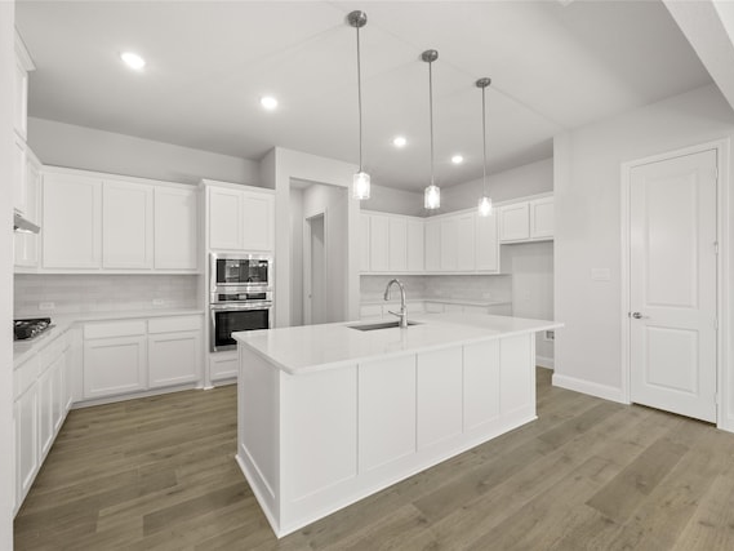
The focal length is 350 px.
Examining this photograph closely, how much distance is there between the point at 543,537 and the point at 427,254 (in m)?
4.75

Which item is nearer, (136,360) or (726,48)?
(726,48)

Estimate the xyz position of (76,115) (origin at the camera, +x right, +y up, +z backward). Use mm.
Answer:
(-2898, 1595, -3400)

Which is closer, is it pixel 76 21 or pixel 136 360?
pixel 76 21

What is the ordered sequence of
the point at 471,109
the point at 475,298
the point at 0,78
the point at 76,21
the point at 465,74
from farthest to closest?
the point at 475,298
the point at 471,109
the point at 465,74
the point at 76,21
the point at 0,78

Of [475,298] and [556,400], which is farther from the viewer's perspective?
[475,298]

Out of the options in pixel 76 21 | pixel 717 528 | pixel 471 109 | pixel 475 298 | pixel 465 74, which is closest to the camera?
pixel 717 528

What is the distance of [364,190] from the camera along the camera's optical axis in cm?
244

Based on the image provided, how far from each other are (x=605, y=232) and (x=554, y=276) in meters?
0.91

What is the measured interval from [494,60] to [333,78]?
48.9 inches

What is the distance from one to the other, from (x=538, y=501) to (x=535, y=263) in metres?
3.59

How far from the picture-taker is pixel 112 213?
3.58m

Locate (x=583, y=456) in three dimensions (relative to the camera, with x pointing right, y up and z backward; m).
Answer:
(1.51, -1.26, -2.48)

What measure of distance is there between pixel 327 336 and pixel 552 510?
1576 mm

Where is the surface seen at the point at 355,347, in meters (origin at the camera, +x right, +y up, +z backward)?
(-0.07, -0.40, -1.92)

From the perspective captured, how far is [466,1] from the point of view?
6.75ft

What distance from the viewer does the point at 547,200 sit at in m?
4.45

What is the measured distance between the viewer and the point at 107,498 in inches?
77.0

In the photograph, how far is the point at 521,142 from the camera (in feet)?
14.0

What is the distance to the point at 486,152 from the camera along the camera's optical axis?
458cm

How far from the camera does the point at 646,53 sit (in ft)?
8.40

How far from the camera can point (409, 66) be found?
2694 millimetres

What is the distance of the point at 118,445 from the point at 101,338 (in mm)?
1257
